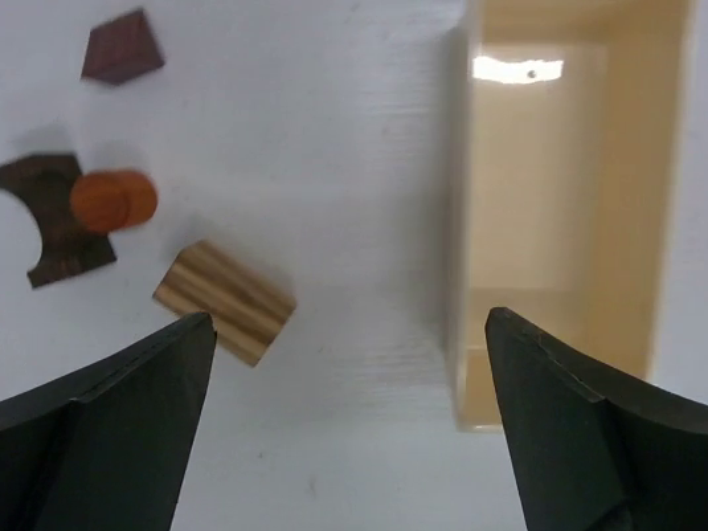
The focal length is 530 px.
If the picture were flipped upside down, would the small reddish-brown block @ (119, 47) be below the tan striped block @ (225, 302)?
yes
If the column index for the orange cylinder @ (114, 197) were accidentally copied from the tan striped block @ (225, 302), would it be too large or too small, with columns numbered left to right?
too large
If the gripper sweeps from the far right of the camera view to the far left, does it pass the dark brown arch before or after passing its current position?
after
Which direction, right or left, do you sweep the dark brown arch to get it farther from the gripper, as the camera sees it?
left
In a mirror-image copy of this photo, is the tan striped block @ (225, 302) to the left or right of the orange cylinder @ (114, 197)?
left
